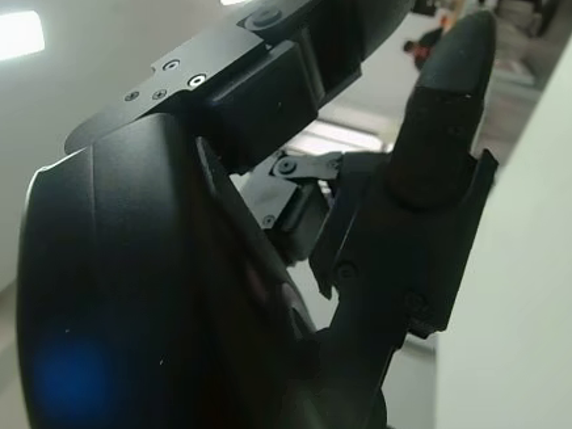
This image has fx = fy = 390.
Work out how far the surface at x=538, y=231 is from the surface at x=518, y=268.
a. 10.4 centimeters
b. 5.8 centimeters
b
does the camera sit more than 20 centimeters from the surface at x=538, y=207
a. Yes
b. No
a
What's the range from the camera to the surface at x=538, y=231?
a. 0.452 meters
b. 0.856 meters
a
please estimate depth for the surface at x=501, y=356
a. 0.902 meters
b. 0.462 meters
b
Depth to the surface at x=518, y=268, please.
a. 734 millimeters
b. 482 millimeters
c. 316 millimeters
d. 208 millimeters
b
